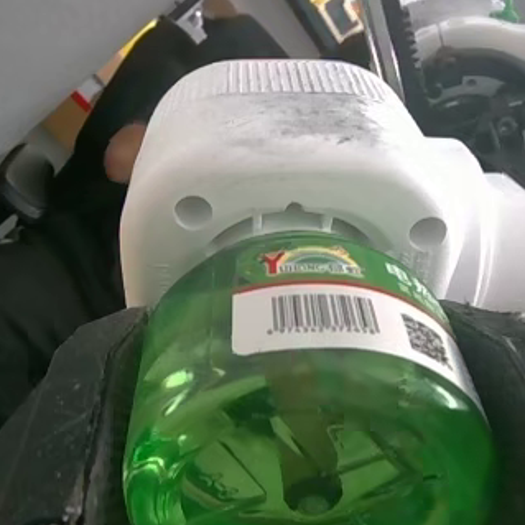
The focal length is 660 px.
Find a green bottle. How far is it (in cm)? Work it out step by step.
Position in the image: (310, 458)
Opposite edges: (132, 415), (481, 415)
Size in pixels = 481 − 132 = 349 px
Real size ≈ 3.8 cm
Distance from the camera = focal length × real size / size in pixels = 660 × 3.8 / 349 = 7.2 cm
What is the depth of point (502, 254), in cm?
16.5
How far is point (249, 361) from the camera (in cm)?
6.7
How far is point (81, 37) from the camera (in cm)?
82.1
